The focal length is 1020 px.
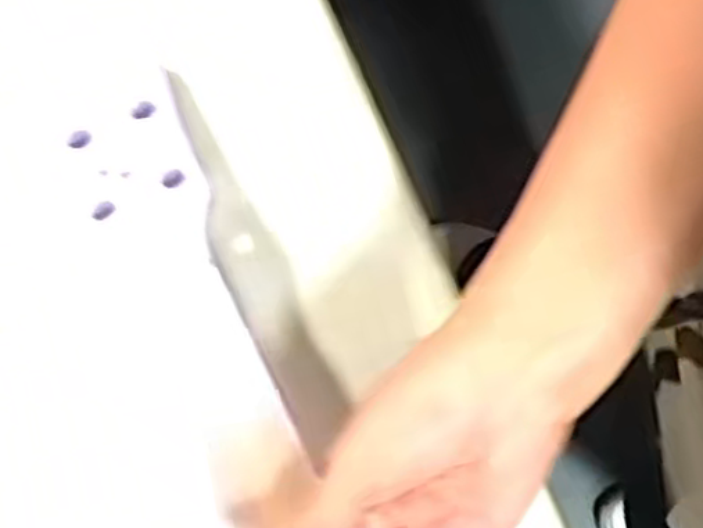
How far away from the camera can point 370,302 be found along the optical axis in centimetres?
45.7

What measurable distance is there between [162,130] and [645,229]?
0.711 feet

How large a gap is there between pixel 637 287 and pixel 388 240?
0.153 meters

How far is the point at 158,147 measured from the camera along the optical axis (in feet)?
1.442

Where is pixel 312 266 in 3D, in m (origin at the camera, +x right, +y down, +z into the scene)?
(-0.021, 0.001, 0.564)

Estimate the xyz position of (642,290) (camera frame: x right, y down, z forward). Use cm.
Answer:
(9.6, 0.9, 33.2)

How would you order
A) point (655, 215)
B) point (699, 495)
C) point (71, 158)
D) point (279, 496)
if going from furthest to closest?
point (699, 495) → point (71, 158) → point (279, 496) → point (655, 215)

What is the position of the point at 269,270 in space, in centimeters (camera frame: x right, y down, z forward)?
(-3.6, 0.3, 45.7)

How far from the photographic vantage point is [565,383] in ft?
1.096

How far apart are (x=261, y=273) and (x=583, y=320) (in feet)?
0.561

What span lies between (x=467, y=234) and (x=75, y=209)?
79.2 centimetres

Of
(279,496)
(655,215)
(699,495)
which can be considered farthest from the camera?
(699,495)

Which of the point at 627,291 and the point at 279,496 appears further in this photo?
the point at 279,496

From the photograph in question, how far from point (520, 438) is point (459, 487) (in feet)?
0.121

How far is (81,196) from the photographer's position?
43.7cm

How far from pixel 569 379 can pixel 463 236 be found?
0.854m

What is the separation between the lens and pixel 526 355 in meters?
0.333

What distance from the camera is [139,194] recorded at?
43.0cm

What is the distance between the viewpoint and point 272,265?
0.458 metres

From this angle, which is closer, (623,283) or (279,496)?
(623,283)

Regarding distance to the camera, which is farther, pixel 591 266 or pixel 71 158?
pixel 71 158

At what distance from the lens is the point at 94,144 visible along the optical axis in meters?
0.448

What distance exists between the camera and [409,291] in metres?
0.458
